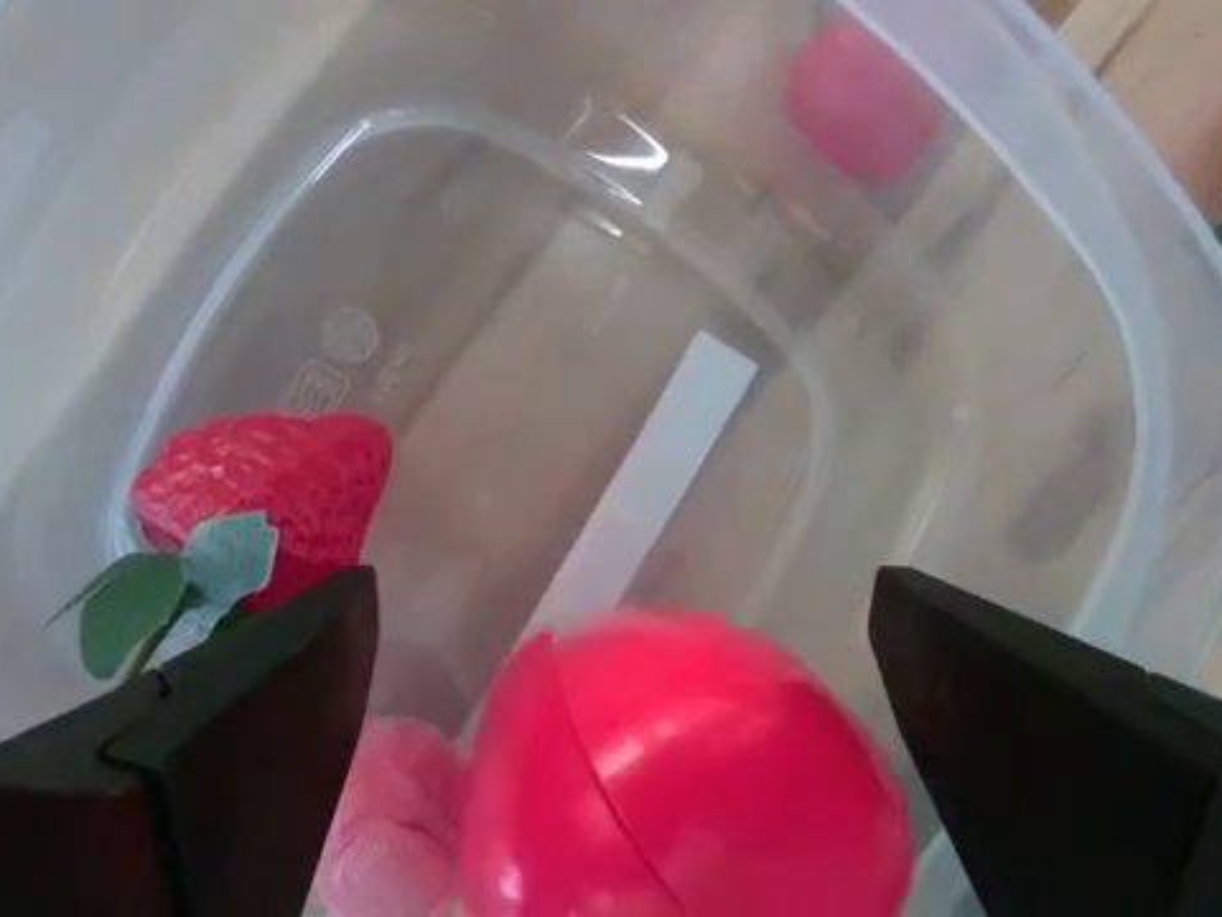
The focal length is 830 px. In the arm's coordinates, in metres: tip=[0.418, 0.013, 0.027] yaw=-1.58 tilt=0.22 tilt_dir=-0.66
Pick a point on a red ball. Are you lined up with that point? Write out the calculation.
Red ball: pixel (678, 762)
Where the gripper would land: (645, 609)
Gap right in the picture: about -0.001 m
Gap up in the picture: about -0.010 m
Picture right, in the arm's axes = (cos(yaw), sin(yaw)) = (cos(-1.58), sin(-1.58)) = (-0.009, -1.000)
Picture up, in the arm's axes = (-sin(yaw), cos(yaw)) = (1.000, -0.009)
Move = gap right * picture right + gap up * picture up = -0.001 * (-0.009, -1.000) + (-0.010) * (1.000, -0.009) = (-0.010, 0.001) m
Goal = tip + move = (0.418, 0.013) + (-0.010, 0.001) = (0.408, 0.014) m
Distance to move = sqrt((-0.010)^2 + 0.001^2) = 0.010 m
Lined up (within 0.02 m)? 0.010 < 0.02, so yes
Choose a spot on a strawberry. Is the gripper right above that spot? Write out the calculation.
Strawberry: pixel (271, 497)
Where the gripper would land: (645, 609)
Gap right in the picture: about -0.047 m
Gap up in the picture: about 0.017 m
Picture right, in the arm's axes = (cos(yaw), sin(yaw)) = (cos(-1.58), sin(-1.58)) = (-0.009, -1.000)
Picture up, in the arm's axes = (-sin(yaw), cos(yaw)) = (1.000, -0.009)
Move = gap right * picture right + gap up * picture up = -0.047 * (-0.009, -1.000) + 0.017 * (1.000, -0.009) = (0.017, 0.047) m
Goal = tip + move = (0.418, 0.013) + (0.017, 0.047) = (0.435, 0.060) m
Distance to move = sqrt(0.017^2 + 0.047^2) = 0.050 m
Lined up (within 0.02 m)? 0.050 >= 0.02, so no
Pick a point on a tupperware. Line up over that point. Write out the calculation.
Tupperware: pixel (1022, 304)
Where the gripper would land: (645, 609)
Gap right in the picture: about 0.080 m
Gap up in the picture: about 0.041 m
Picture right, in the arm's axes = (cos(yaw), sin(yaw)) = (cos(-1.58), sin(-1.58)) = (-0.009, -1.000)
Picture up, in the arm's axes = (-sin(yaw), cos(yaw)) = (1.000, -0.009)
Move = gap right * picture right + gap up * picture up = 0.080 * (-0.009, -1.000) + 0.041 * (1.000, -0.009) = (0.040, -0.080) m
Goal = tip + move = (0.418, 0.013) + (0.040, -0.080) = (0.458, -0.067) m
Distance to move = sqrt(0.040^2 + (-0.080)^2) = 0.089 m
Lined up before moving (within 0.02 m)? 0.089 >= 0.02, so no
